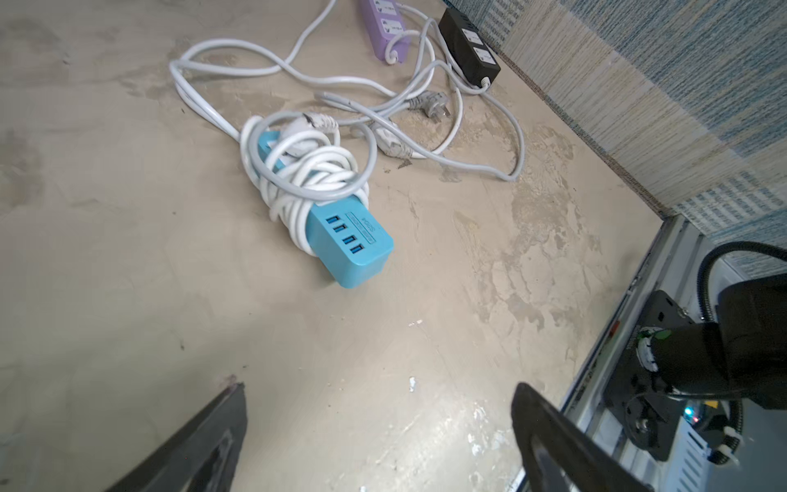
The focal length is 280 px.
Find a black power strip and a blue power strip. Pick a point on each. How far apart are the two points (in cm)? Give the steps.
Black power strip: at (471, 52), depth: about 45.6 cm
Blue power strip: at (351, 243), depth: about 21.4 cm
Difference across the image: about 34.1 cm
Depth difference = 45.6 - 21.4 = 24.2 cm
Total distance = sqrt(difference across the image^2 + depth difference^2) = sqrt(34.1^2 + 24.2^2) = 41.8 cm
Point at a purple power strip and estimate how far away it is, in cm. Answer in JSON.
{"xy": [383, 21], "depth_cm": 41.8}
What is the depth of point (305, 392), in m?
0.217
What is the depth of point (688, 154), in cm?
44.6
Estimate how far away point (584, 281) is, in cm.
35.0
